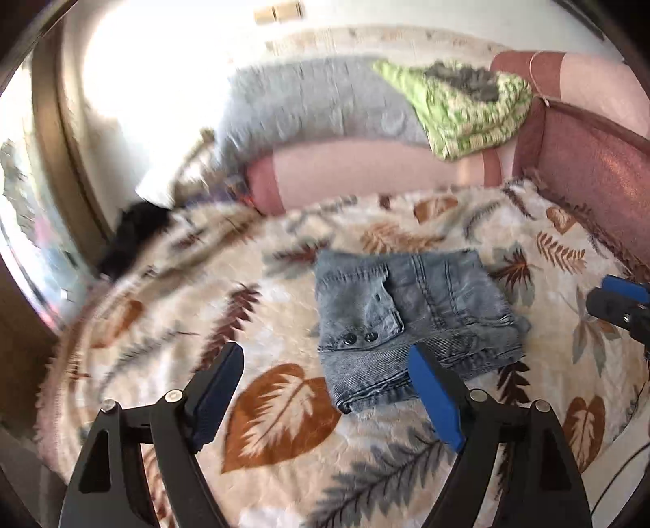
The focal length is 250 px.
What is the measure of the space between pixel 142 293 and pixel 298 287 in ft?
1.09

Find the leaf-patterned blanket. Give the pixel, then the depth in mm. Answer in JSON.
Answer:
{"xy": [276, 414], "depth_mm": 235}

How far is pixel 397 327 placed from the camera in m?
0.24

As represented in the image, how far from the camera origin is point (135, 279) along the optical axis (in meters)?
0.51

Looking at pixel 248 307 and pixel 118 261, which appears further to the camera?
pixel 118 261

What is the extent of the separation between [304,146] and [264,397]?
610 mm

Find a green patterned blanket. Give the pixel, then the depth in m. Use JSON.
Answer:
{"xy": [471, 109], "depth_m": 0.432}

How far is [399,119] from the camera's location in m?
0.53

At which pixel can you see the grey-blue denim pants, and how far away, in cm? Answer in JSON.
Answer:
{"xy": [410, 320], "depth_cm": 25.5}

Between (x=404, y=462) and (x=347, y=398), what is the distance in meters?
0.09

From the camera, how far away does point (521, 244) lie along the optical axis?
1.218ft

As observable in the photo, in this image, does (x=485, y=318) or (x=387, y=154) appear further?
(x=387, y=154)

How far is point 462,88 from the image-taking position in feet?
1.52

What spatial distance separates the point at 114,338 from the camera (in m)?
0.34

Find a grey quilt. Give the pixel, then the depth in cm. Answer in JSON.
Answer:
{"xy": [313, 106], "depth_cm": 53.2}

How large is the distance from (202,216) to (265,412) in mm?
586

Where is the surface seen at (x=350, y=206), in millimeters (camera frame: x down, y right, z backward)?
(-183, 67, -608)

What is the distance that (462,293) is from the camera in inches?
10.66

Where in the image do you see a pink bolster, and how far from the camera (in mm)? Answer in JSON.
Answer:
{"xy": [365, 171], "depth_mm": 622}

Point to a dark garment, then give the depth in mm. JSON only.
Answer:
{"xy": [134, 231], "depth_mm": 589}

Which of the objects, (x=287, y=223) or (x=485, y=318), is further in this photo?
(x=287, y=223)

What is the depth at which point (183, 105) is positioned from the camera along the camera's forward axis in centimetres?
68.1

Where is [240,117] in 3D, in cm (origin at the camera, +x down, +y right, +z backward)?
(-44.3, -22.8, -54.8)
